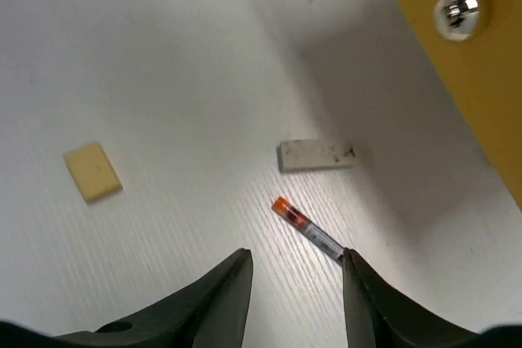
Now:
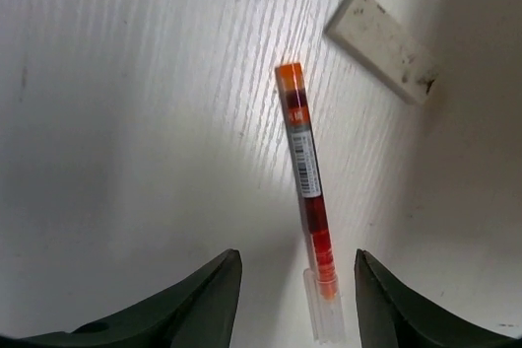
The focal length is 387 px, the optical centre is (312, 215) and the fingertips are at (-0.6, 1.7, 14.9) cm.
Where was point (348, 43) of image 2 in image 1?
[295, 168]
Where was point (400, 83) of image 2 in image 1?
[336, 163]
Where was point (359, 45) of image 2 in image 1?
[301, 164]
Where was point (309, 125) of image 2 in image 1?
[309, 220]
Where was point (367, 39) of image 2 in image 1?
[303, 159]
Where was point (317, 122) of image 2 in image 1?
[312, 215]
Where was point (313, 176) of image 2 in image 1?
[332, 244]
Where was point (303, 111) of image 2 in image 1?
[300, 216]
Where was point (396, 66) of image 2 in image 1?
[327, 158]
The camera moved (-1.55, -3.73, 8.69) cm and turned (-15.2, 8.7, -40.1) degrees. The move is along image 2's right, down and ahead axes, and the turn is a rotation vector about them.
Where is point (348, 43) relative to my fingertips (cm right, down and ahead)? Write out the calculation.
Same point in image 1: (295, 168)
Lens distortion: small
Without the rotation = (295, 168) rotated by (15.2, -8.7, 40.1) degrees = (311, 44)
Parallax in x = 311 - 348 = -37 px
Pixels from centre = 311 - 312 = -1 px
Depth = (focal length · move right - pixels from centre · move ahead) / parallax = (387 · (-1.55) - (-1) · 8.69) / (-37) = (-599.85 - (-8.69)) / (-37) = -591.16 / (-37) = 16.0 cm
Right of the camera = (x - centre x) · depth / focal length = (348 - 312) · 16.0 / 387 = 1.5 cm
Down from the camera = (y - centre y) · depth / focal length = (43 - 215) · 16.0 / 387 = -7.1 cm
Offset = (right, down, depth) - fingertips = (1.5, -7.1, 16.0) - (-0.6, 1.7, 14.9) = (2.1, -8.8, 1.1) cm
Is that point where the fingertips would close? no
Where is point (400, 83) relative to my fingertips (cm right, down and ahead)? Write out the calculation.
Same point in image 1: (336, 163)
Lens distortion: small
Without the rotation = (336, 163) rotated by (15.2, -8.7, 40.1) degrees = (347, 71)
Parallax in x = 347 - 400 = -53 px
Pixels from centre = 347 - 312 = 35 px
Depth = (focal length · move right - pixels from centre · move ahead) / parallax = (387 · (-1.55) - 35 · 8.69) / (-53) = (-599.85 - 304.15) / (-53) = -904 / (-53) = 17.1 cm
Right of the camera = (x - centre x) · depth / focal length = (400 - 312) · 17.1 / 387 = 3.9 cm
Down from the camera = (y - centre y) · depth / focal length = (83 - 215) · 17.1 / 387 = -5.8 cm
Offset = (right, down, depth) - fingertips = (3.9, -5.8, 17.1) - (-0.6, 1.7, 14.9) = (4.5, -7.5, 2.2) cm
Is that point where the fingertips would close? no
